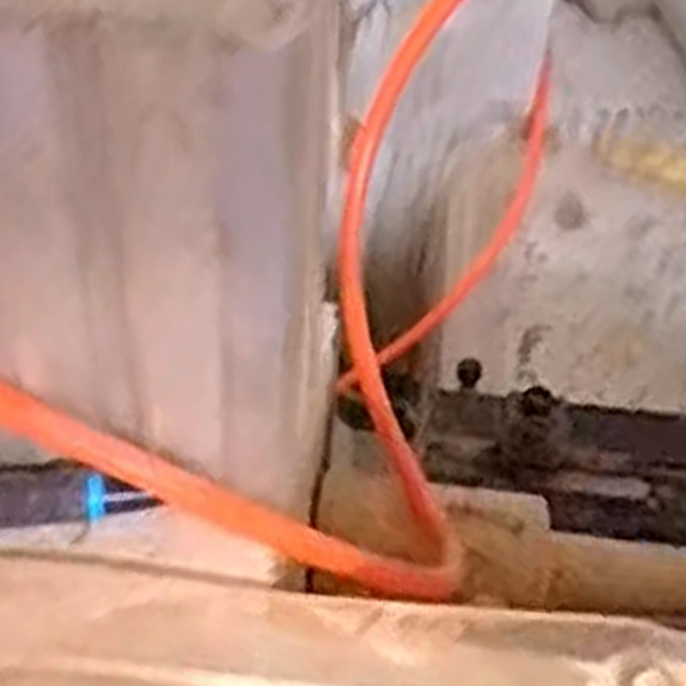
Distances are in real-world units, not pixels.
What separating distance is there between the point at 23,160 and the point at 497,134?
0.675 meters

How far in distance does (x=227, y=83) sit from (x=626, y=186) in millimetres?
682

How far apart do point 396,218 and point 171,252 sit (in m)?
0.714

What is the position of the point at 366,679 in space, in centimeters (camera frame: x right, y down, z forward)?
(0.4, 6.2, 27.5)

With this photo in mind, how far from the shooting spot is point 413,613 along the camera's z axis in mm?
280

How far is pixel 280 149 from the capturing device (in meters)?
0.227

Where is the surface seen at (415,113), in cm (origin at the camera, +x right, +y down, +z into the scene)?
(4.4, -14.1, 89.4)

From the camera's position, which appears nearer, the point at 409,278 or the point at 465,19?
the point at 465,19

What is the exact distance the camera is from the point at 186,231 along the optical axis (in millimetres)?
240

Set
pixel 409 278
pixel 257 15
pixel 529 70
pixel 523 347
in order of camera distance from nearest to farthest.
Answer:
pixel 257 15 < pixel 523 347 < pixel 529 70 < pixel 409 278

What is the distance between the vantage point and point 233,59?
208mm

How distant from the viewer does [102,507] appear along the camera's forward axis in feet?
0.947

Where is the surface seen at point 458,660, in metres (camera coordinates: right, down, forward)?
(0.021, 0.059, 0.277)

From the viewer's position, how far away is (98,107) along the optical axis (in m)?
0.222

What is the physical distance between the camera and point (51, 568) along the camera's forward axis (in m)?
0.283

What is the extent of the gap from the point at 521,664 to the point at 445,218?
0.667 m

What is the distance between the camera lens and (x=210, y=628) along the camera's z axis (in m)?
0.277

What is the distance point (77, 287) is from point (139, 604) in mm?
63

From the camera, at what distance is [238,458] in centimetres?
28.5

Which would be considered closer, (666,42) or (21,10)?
(21,10)

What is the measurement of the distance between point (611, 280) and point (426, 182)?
0.514ft

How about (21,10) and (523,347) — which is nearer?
(21,10)

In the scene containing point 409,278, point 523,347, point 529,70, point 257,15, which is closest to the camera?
point 257,15
